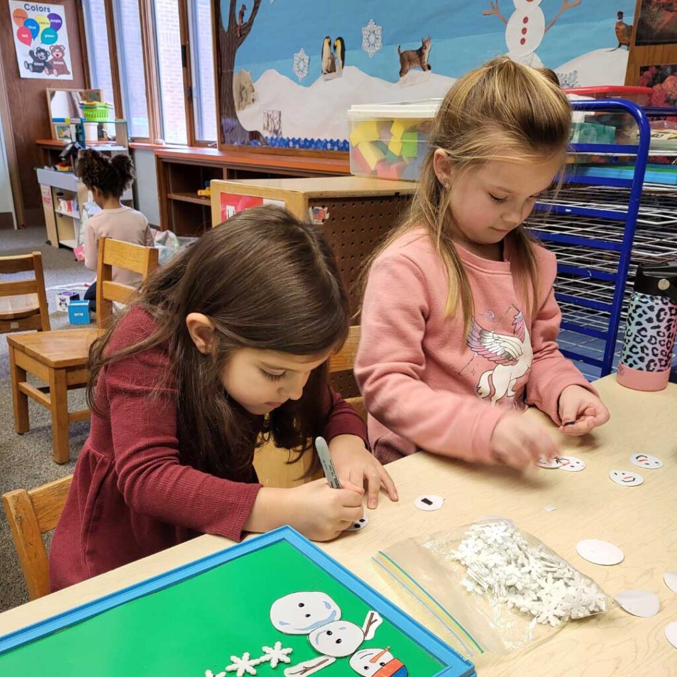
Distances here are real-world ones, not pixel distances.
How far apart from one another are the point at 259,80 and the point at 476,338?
2.97 metres

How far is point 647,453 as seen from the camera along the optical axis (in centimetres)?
82

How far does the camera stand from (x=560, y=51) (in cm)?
191

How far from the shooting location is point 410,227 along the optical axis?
1.00m

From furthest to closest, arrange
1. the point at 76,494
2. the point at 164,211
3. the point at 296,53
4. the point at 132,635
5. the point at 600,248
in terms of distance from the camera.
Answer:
the point at 164,211 > the point at 296,53 > the point at 600,248 > the point at 76,494 > the point at 132,635

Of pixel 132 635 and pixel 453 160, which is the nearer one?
pixel 132 635

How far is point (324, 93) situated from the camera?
9.93 ft

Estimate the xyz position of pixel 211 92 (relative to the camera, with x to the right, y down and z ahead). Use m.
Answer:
(-0.89, -1.72, 4.24)

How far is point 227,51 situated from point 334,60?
100 cm

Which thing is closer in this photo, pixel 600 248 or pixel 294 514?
pixel 294 514

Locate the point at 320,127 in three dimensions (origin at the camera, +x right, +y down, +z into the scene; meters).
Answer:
(-0.09, -1.08, 3.11)

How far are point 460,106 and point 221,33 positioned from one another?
320cm

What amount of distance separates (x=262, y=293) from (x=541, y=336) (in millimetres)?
610

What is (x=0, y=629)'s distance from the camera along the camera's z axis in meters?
0.48

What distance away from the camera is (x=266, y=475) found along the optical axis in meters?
1.34

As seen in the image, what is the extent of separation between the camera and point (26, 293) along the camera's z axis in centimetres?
226

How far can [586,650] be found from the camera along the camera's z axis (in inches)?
18.8

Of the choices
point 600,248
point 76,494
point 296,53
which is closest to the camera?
point 76,494

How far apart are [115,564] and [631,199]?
40.8 inches

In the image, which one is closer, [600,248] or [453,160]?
[453,160]

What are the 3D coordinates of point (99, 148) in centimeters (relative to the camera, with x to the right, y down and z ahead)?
(-184, -146, 466)

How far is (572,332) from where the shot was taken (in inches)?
56.8

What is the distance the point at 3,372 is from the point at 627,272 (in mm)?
2646
